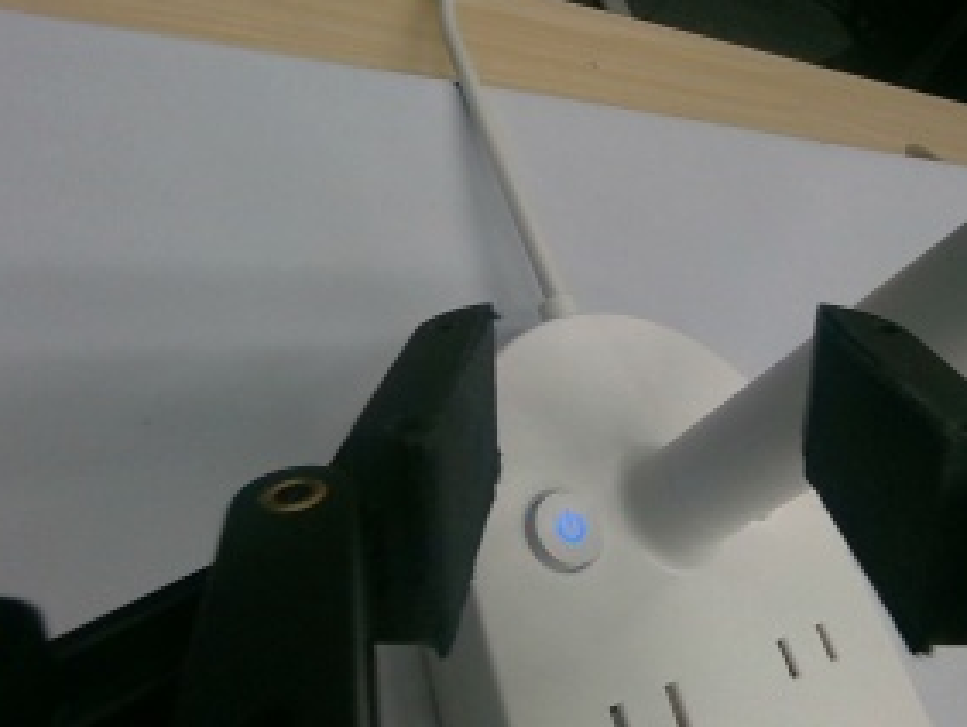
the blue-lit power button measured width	16 mm
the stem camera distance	133 mm
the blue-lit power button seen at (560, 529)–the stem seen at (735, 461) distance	36 mm
